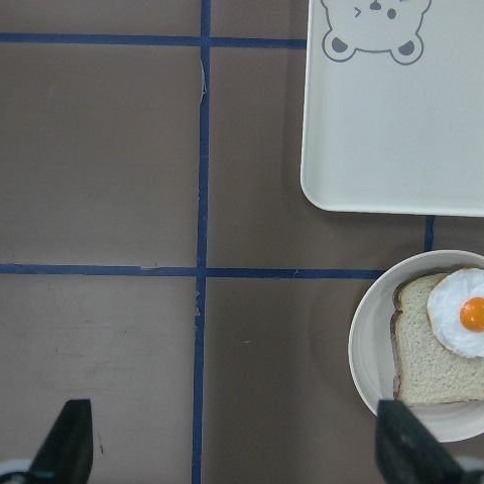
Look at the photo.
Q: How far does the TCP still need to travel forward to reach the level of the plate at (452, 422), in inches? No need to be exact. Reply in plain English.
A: 12 in in the pointing direction.
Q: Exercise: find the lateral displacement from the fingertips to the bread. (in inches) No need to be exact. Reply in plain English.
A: Probably 9 in to the right.
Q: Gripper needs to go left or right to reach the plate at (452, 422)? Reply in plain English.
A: Right, judging by the image.
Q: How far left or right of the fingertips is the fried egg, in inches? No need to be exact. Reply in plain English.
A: Should be 10 in to the right.
